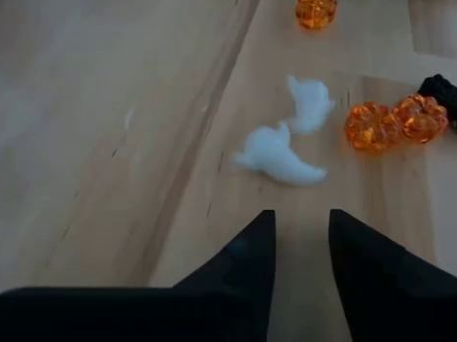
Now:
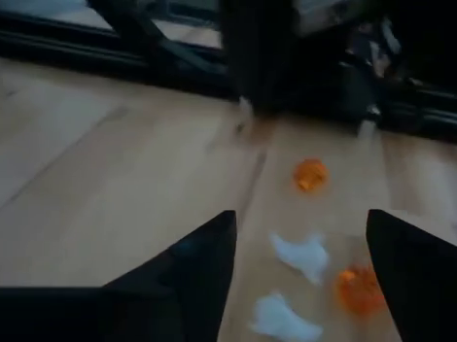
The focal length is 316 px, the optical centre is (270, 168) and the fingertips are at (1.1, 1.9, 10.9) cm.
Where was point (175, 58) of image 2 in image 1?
out of view
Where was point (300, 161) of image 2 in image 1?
out of view
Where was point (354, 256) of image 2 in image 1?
[366, 98]
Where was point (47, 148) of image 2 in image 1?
out of view
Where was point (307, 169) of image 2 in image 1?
[313, 3]
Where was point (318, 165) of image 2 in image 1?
out of view
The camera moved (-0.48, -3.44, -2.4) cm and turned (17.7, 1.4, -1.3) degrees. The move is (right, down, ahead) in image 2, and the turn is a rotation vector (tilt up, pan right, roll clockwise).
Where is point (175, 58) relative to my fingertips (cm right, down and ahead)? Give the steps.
In image 1: out of view, so can't triangulate
Depth by eye: about 28.8 cm
Right of the camera = (x - centre x) * depth / focal length = (175 - 270) * 28.8 / 316 = -8.7 cm
Down from the camera = (y - centre y) * depth / focal length = (58 - 168) * 28.8 / 316 = -10.0 cm
From the fingertips = (right, down, depth) - fingertips = (-8.7, -10.0, 28.8) - (1.1, 1.9, 10.9) = (-9.8, -11.9, 17.9) cm
Would the fingertips close on that exact spot? no
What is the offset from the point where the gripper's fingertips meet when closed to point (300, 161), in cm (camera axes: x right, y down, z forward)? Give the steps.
In image 1: out of view, so can't triangulate
Depth by eye: about 22.2 cm
Right of the camera = (x - centre x) * depth / focal length = (300 - 270) * 22.2 / 316 = 2.1 cm
Down from the camera = (y - centre y) * depth / focal length = (161 - 168) * 22.2 / 316 = -0.5 cm
From the fingertips = (right, down, depth) - fingertips = (2.1, -0.5, 22.2) - (1.1, 1.9, 10.9) = (1.0, -2.4, 11.3) cm
Would the fingertips close on that exact spot? no
